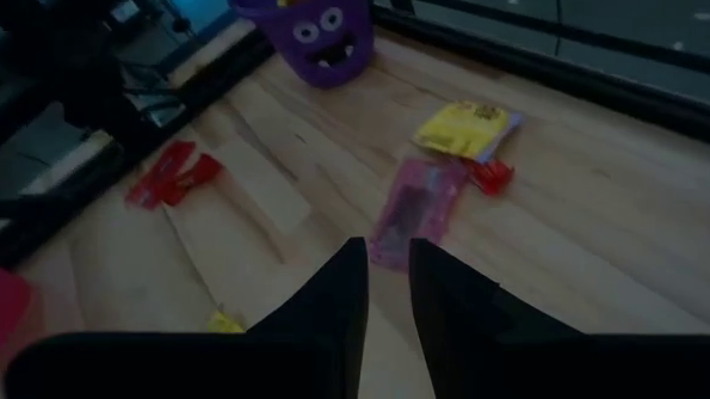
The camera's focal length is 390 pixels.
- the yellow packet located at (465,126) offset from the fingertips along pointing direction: 27.4 cm
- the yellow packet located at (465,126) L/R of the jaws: Right
